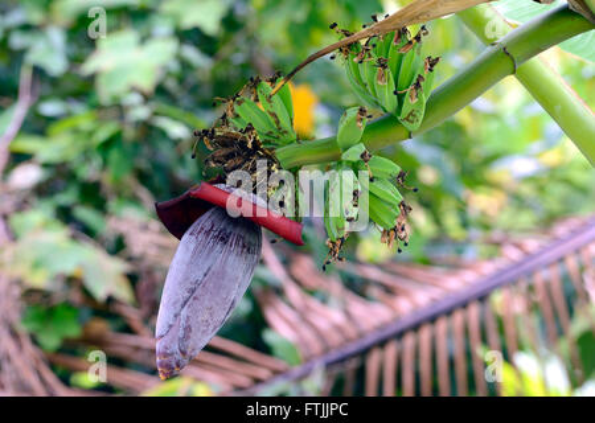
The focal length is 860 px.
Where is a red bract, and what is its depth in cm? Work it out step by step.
Pixel: (220, 197)
Endpoints: (156, 204), (300, 224)
Size in the image = sqrt((300 - 156)^2 + (224 - 204)^2) = 145 px
Real size: about 15.4 cm
Distance = focal length * real size / size in the image = 860 * 15.4 / 145 = 91.3 cm
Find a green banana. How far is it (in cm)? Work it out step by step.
Pixel: (336, 208)
Endpoints: (333, 173), (337, 237)
Size in the image = sqrt((337 - 333)^2 + (237 - 173)^2) = 64 px
Real size: about 7.1 cm
Distance = focal length * real size / size in the image = 860 * 7.1 / 64 = 95.4 cm
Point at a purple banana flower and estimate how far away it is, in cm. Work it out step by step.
Pixel: (206, 270)
Endpoints: (164, 378), (229, 189)
Size in the image = sqrt((229 - 164)^2 + (378 - 189)^2) = 200 px
Real size: about 20.9 cm
Distance = focal length * real size / size in the image = 860 * 20.9 / 200 = 89.9 cm
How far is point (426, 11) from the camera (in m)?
0.820
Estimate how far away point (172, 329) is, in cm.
87.9
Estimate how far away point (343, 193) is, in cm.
96.3
